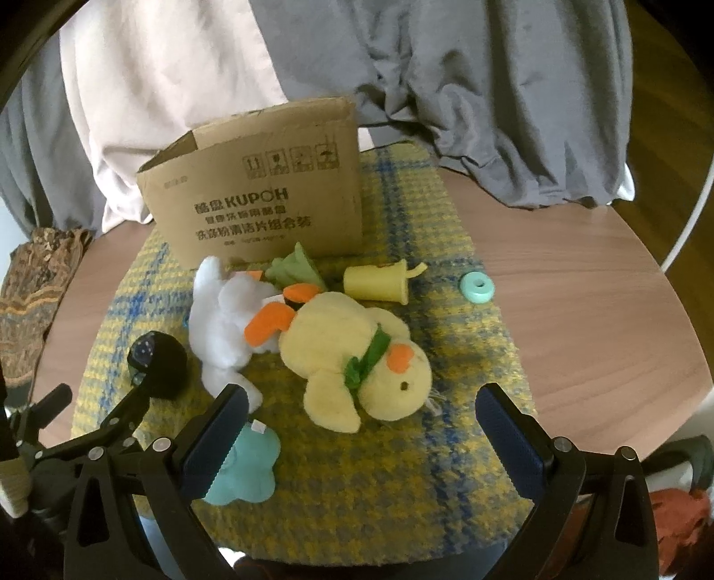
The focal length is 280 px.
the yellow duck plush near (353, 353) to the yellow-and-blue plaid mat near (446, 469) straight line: 0.110 m
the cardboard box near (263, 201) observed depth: 0.233 m
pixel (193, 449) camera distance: 0.062 m
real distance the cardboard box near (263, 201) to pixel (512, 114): 0.434 m
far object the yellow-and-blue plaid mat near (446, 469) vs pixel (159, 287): pixel (159, 287)
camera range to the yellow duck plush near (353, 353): 0.173 m
